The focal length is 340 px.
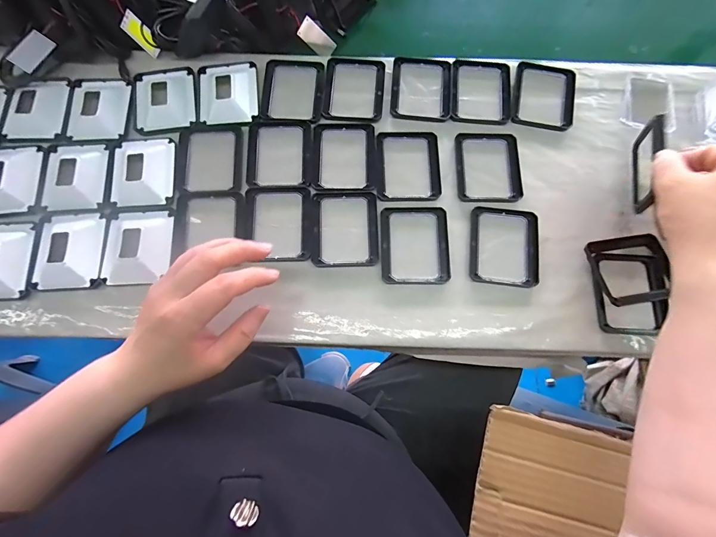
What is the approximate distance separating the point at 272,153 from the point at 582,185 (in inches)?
13.35

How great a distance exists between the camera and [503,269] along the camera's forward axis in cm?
34.5

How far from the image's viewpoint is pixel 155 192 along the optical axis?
0.35 metres

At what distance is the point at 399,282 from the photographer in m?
0.34

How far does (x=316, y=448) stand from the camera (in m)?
0.24

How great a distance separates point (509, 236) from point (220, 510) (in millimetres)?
332

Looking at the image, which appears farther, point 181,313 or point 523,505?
point 523,505

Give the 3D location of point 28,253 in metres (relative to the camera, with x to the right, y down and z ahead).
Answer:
(-0.323, -0.015, 0.335)

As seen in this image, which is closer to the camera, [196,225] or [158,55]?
[196,225]

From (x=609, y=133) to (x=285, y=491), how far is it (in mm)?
469

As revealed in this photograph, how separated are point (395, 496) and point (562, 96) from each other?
0.44 meters

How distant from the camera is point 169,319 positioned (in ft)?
0.73

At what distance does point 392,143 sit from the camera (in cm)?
37.6

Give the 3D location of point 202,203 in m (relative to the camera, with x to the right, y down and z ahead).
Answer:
(-0.162, -0.067, 0.356)

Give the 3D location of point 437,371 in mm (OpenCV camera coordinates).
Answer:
(106, 137, 457)

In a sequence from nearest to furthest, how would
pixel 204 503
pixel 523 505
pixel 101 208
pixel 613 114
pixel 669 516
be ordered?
1. pixel 204 503
2. pixel 669 516
3. pixel 523 505
4. pixel 101 208
5. pixel 613 114

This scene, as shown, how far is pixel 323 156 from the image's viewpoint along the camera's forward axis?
1.221ft

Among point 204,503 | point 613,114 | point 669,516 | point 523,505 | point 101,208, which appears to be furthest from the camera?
point 613,114

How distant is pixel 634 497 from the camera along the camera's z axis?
0.25 metres

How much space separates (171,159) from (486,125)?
0.35 m

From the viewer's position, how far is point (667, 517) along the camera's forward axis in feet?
0.73

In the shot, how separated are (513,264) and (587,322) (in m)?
0.09

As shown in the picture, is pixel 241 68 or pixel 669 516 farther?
pixel 241 68
